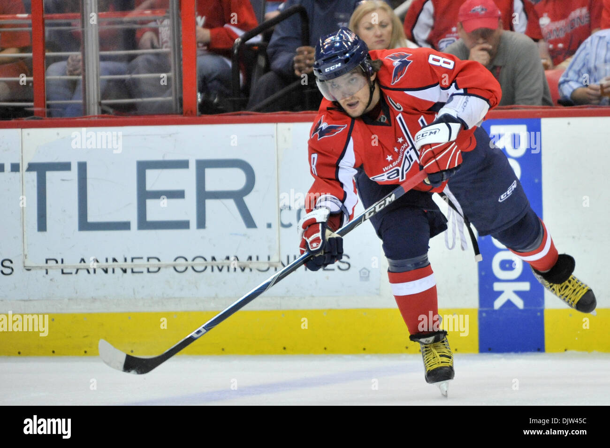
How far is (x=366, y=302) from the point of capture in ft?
24.1

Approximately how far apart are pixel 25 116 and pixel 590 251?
322cm

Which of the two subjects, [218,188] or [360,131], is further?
[218,188]

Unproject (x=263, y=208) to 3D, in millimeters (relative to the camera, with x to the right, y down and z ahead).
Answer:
(-223, -82, 7395)

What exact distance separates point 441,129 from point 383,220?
759 millimetres

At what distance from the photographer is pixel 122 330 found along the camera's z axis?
748 cm

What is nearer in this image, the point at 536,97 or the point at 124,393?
the point at 124,393

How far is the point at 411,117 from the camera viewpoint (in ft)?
17.8

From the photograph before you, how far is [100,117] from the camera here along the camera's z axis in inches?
304

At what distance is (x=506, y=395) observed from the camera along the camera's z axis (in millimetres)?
5117

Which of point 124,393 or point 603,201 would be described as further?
point 603,201

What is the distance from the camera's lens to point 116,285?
24.6ft

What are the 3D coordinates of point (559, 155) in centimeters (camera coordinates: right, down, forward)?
(133, -35, 726)

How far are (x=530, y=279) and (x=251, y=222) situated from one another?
150 centimetres

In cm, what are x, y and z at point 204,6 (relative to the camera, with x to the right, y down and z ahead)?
(-57, -123, 787)

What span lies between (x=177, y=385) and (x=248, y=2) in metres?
2.92

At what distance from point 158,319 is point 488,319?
1.75 meters

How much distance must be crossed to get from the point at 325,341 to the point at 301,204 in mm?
739

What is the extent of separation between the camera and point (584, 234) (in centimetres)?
721

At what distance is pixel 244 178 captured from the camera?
24.3 ft

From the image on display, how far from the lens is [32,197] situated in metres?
7.54
